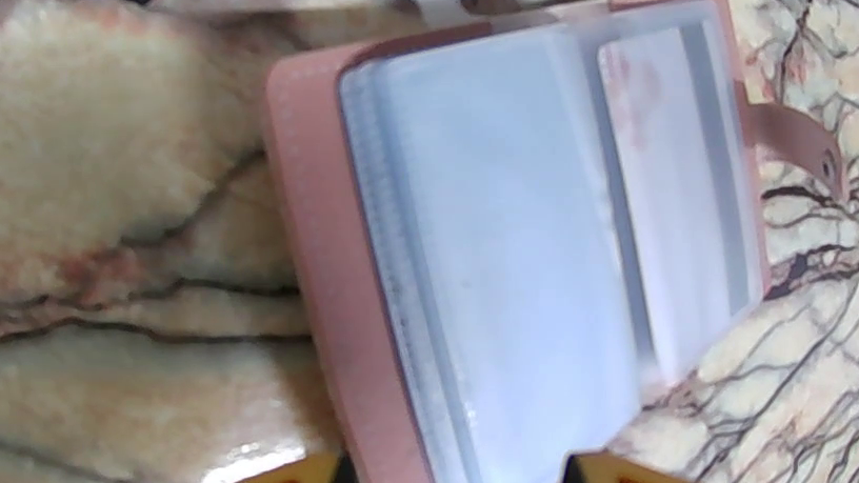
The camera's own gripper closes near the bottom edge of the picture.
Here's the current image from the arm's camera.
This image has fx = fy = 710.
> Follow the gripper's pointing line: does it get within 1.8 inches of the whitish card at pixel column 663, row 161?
No.
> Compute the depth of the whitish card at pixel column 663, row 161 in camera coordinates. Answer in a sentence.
The depth of the whitish card at pixel column 663, row 161 is 7.1 inches.
